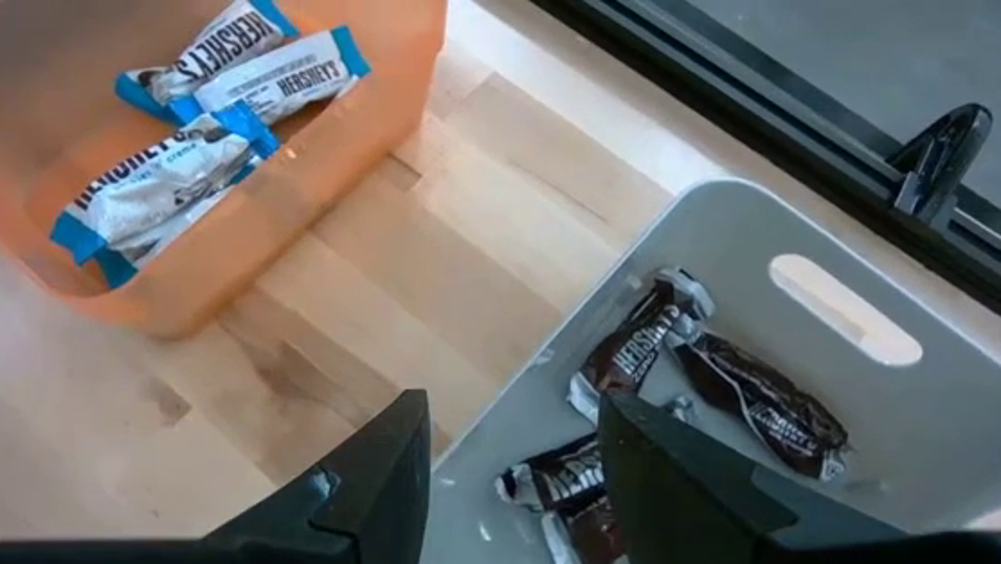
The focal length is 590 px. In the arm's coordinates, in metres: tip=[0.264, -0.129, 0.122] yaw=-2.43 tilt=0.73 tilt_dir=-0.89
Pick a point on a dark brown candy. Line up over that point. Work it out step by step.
Dark brown candy: pixel (739, 384)
Going straight down, the gripper lands at: (491, 487)
Gap right in the image ≈ 0.098 m
Gap up in the image ≈ 0.039 m
Image right, in the arm's axes = (cos(yaw), sin(yaw)) = (cos(-2.43), sin(-2.43)) = (-0.757, -0.653)
Image up, in the arm's axes = (-sin(yaw), cos(yaw)) = (0.653, -0.757)
Move = gap right * image right + gap up * image up = 0.098 * (-0.757, -0.653) + 0.039 * (0.653, -0.757) = (-0.049, -0.094) m
New position = tip + move = (0.264, -0.129) + (-0.049, -0.094) = (0.215, -0.223) m
Distance to move = sqrt((-0.049)^2 + (-0.094)^2) = 0.106 m
Lined up before moving (within 0.02 m)? 0.106 >= 0.02, so no
